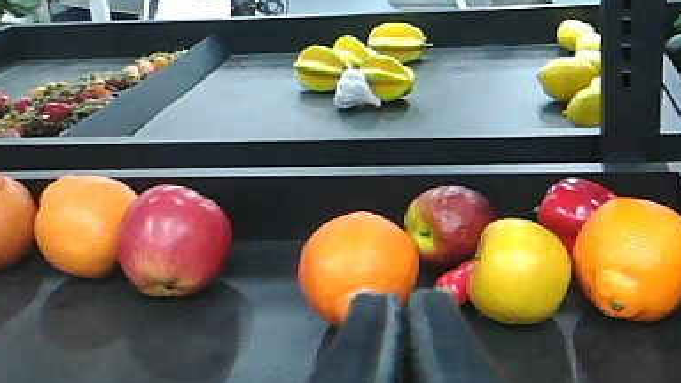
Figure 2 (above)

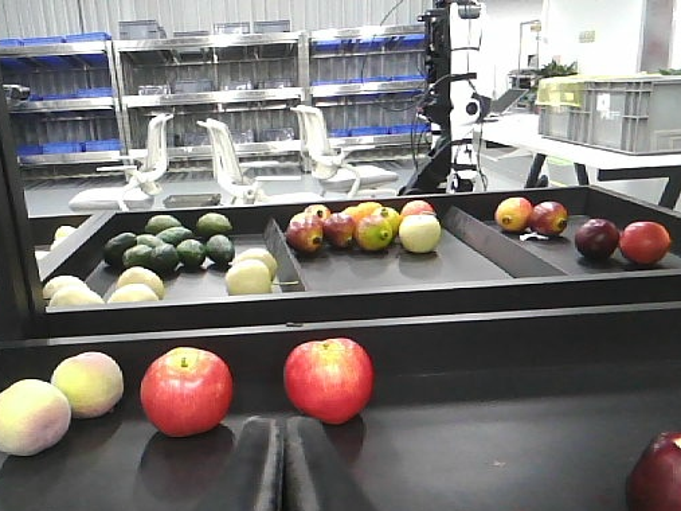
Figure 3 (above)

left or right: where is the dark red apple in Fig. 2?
left
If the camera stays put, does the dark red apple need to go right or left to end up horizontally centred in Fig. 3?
left
